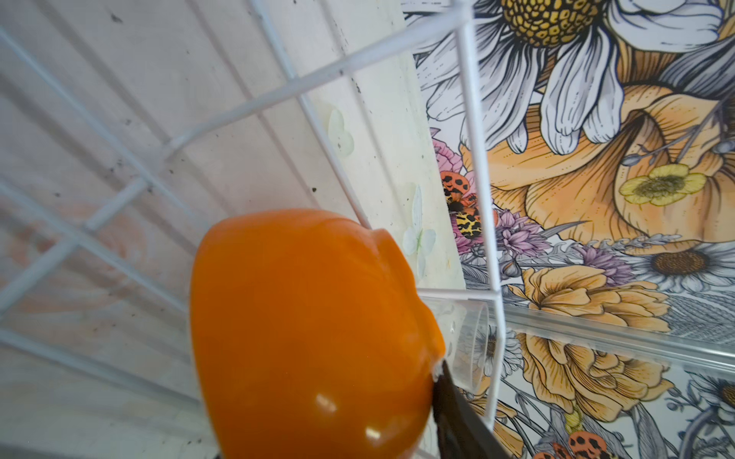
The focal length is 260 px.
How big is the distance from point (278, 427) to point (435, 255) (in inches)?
14.36

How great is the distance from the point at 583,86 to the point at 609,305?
1.329 ft

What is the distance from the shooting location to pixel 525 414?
50.6 centimetres

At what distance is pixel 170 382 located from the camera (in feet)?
0.37

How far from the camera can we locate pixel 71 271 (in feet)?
0.29

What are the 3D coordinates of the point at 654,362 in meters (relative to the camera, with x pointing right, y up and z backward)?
(0.545, -0.205, -0.473)

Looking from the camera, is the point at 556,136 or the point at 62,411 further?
the point at 556,136

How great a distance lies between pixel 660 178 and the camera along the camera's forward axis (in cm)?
29.7

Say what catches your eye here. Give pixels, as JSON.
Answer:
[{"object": "orange bowl", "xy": [310, 337]}]

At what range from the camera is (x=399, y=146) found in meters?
0.28

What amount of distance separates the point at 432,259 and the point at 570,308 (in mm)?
368

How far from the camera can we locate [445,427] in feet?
0.25

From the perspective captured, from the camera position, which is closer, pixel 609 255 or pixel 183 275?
pixel 183 275

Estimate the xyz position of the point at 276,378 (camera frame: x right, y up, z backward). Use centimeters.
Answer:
(-2.2, -3.4, -6.9)

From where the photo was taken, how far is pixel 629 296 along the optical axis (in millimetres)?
439

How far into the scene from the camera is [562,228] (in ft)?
1.31

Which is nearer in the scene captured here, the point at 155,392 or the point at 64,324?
the point at 64,324

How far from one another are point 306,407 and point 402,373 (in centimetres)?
2.9
